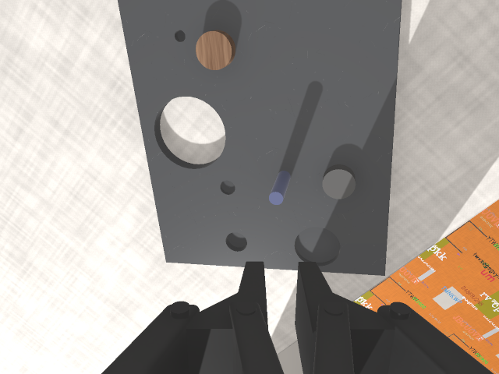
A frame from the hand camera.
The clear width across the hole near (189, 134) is 0.054 m.
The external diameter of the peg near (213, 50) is 0.024 m.
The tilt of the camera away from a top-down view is 27°.
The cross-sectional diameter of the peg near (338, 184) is 0.022 m.
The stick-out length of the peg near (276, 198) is 0.037 m.
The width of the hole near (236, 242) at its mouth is 0.018 m.
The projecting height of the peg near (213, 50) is 0.010 m.
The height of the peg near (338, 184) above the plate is 0.009 m.
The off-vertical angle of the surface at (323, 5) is 90°.
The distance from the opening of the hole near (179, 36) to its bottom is 0.005 m.
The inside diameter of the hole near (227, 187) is 0.012 m.
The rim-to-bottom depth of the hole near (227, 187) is 0.003 m.
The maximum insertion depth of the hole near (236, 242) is 0.006 m.
